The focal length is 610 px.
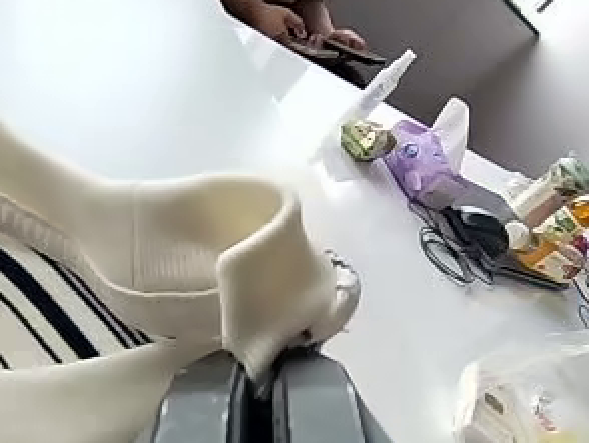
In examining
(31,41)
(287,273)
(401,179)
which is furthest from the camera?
(401,179)

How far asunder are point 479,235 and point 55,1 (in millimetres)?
619

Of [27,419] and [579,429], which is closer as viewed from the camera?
[27,419]

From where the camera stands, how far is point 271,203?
10.0cm

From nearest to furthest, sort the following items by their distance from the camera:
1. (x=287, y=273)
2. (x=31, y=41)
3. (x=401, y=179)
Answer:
(x=287, y=273) → (x=31, y=41) → (x=401, y=179)

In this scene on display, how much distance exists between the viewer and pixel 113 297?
106 millimetres

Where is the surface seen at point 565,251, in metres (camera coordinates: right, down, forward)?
(0.443, 0.052, 1.018)

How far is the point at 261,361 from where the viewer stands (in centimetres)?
8.8

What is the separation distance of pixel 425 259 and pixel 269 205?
0.717 meters

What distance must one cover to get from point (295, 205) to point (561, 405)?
547 millimetres

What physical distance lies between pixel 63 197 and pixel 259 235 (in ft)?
0.140

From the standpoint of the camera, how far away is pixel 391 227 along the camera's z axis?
78.7 centimetres

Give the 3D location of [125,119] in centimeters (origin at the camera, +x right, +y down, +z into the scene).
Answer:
(-15.0, -8.8, 55.3)

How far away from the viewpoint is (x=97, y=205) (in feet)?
0.353

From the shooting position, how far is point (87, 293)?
0.376ft

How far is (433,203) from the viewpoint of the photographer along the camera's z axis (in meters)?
0.919

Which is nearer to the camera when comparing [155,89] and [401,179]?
[155,89]

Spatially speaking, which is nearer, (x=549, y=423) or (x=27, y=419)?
(x=27, y=419)

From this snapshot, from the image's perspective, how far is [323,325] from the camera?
95 millimetres

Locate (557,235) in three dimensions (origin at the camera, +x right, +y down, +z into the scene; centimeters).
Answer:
(43.4, 2.7, 103.2)

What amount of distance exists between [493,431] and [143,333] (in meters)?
0.515

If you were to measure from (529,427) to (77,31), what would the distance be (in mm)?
563

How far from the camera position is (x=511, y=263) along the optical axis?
97.0 centimetres
